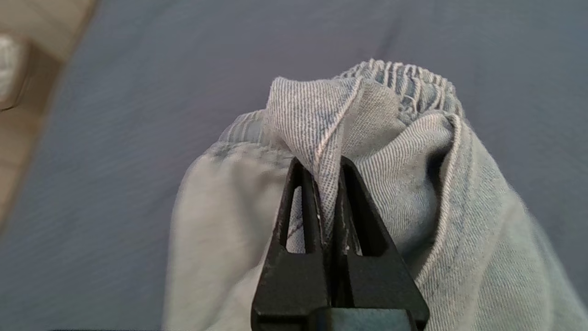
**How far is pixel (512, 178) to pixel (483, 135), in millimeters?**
36 millimetres

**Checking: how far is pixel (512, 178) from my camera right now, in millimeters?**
209 millimetres

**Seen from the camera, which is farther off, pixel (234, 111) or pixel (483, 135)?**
pixel (234, 111)

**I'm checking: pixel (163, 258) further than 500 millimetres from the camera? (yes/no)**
no

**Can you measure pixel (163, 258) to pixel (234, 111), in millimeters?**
139 millimetres

